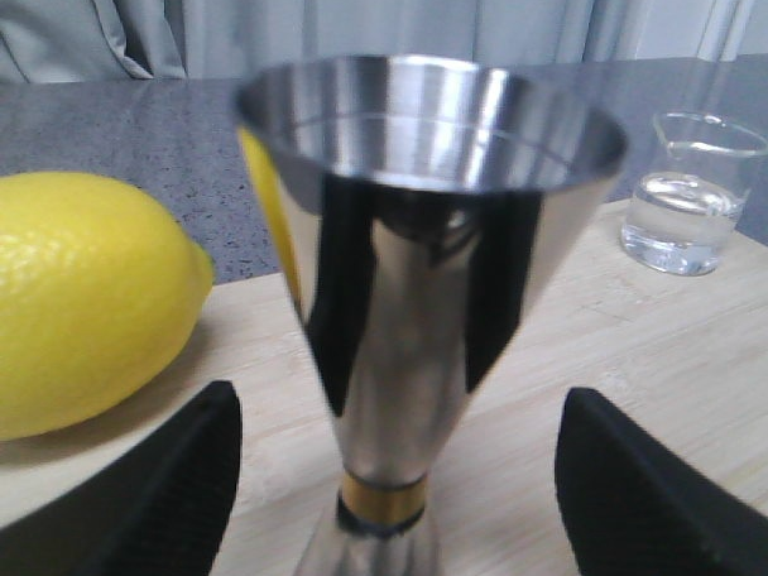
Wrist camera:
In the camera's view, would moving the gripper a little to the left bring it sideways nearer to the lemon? yes
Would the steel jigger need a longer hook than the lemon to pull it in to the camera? no
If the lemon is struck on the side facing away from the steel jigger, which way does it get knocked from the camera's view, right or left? right
